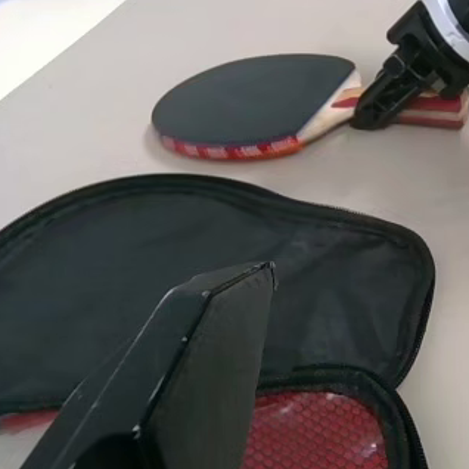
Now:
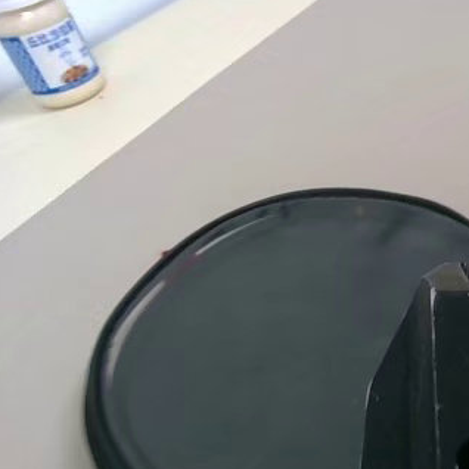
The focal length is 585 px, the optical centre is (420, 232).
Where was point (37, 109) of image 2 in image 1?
out of view
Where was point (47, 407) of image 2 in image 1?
out of view
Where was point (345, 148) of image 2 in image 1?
[123, 146]
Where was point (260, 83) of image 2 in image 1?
[43, 104]
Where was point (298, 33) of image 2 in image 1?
[78, 57]
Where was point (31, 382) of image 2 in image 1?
out of view
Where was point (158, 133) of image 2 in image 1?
out of view
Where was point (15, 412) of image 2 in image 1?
out of view
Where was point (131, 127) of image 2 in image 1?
out of view
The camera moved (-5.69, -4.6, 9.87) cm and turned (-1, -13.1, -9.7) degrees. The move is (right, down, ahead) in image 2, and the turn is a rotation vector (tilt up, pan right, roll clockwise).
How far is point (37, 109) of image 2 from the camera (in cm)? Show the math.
Same point in image 1: out of view, so can't triangulate
Depth by eye ≈ 48.7 cm
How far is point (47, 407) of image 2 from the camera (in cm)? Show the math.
Same point in image 1: out of view, so can't triangulate
Depth by eye ≈ 24.3 cm
